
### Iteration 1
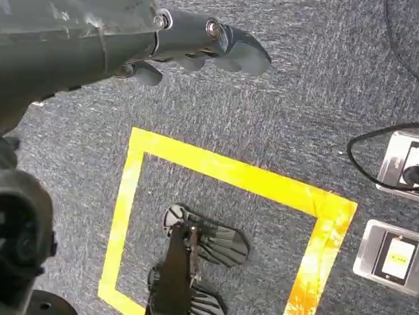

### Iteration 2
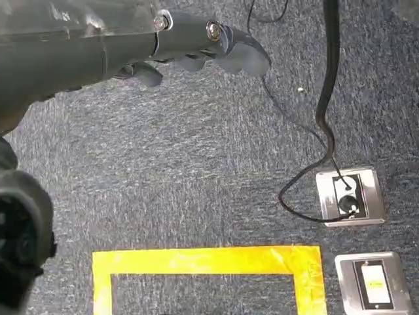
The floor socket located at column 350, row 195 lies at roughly 43.7 cm from the camera.
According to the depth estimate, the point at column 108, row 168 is 58.7 cm from the camera.
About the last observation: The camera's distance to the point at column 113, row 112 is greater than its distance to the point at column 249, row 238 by 13.1 cm.
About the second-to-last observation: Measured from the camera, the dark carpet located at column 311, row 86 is 42.2 cm away.
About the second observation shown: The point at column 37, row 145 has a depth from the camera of 65.5 cm.
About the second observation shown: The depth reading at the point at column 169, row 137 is 55.4 cm.
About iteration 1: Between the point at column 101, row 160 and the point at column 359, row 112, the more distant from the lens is the point at column 101, row 160.
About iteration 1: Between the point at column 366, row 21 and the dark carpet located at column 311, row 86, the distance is 10.8 cm.
